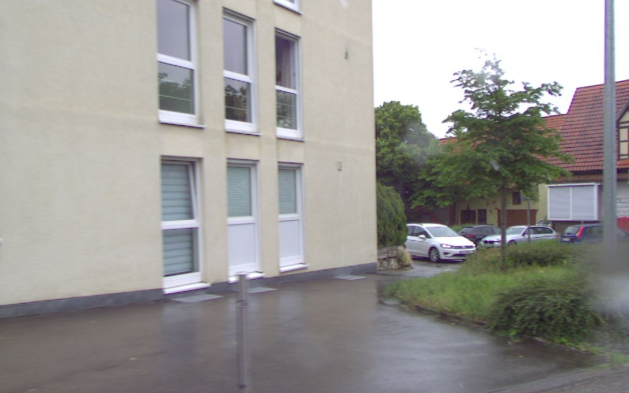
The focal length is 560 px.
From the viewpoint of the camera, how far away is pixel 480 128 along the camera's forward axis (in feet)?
38.9

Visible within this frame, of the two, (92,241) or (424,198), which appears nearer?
(92,241)

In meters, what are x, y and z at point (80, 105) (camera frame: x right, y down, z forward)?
(-3.36, -1.26, 7.87)

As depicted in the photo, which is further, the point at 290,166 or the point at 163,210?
the point at 290,166

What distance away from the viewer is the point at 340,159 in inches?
554

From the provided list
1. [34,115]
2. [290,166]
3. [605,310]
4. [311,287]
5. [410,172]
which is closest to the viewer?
[605,310]

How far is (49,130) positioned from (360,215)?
903cm

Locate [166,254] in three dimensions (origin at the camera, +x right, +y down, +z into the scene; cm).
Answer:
(-261, 98, 967)

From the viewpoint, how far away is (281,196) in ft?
40.5

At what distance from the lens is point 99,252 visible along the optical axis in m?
8.07

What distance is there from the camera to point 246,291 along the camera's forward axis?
10.4 meters

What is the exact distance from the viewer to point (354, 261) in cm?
1462

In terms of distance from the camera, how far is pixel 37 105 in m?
7.33

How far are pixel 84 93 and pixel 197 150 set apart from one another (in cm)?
240

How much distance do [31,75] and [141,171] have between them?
2.19 m

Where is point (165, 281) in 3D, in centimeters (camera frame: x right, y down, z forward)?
(-249, 137, 919)

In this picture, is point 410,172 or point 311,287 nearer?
point 311,287

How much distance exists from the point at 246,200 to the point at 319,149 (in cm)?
273

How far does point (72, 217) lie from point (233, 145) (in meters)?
3.71

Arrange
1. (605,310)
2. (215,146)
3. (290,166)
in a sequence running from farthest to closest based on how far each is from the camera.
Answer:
1. (290,166)
2. (215,146)
3. (605,310)

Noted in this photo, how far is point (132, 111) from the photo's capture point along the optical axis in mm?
8687

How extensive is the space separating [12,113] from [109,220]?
2023 mm

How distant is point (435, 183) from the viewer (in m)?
47.9
